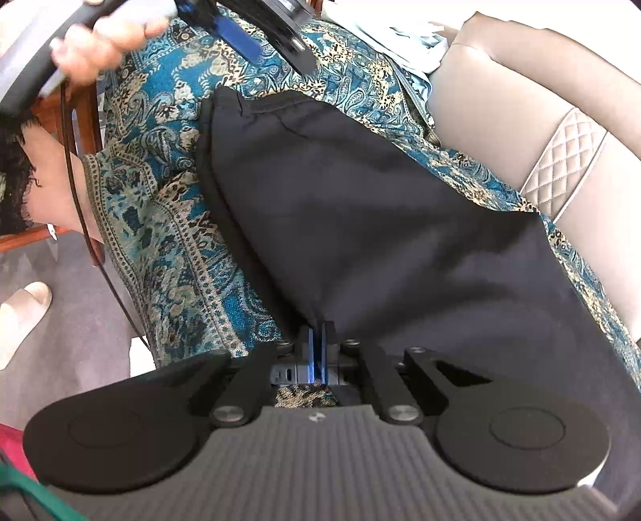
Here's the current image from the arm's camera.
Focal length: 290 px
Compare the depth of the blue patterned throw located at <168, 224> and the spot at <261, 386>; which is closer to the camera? The spot at <261, 386>, I think.
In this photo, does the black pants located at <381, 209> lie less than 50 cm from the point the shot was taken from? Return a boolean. true
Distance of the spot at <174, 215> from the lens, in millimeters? Its depth is about 235 mm.
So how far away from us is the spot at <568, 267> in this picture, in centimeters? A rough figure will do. Around 30 cm.
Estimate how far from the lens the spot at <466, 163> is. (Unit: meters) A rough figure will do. 0.48 m, roughly.
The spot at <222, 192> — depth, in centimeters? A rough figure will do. 23 cm from the camera.
